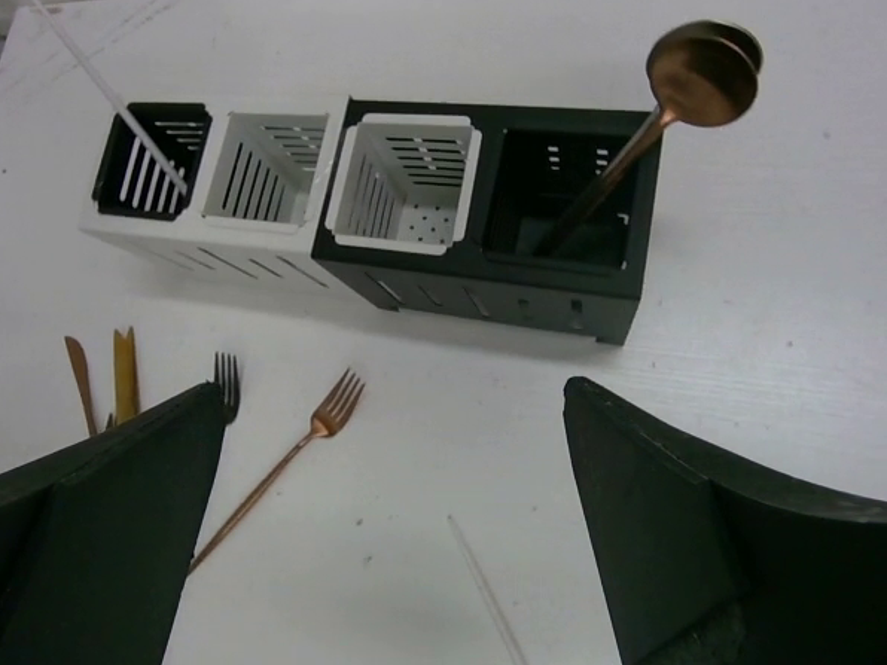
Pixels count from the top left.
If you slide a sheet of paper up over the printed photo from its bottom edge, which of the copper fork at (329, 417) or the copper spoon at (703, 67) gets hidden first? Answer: the copper fork
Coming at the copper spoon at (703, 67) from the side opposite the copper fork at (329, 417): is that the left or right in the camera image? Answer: right
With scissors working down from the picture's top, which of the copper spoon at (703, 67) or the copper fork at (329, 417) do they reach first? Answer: the copper spoon
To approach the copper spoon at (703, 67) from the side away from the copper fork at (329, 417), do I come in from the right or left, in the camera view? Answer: right
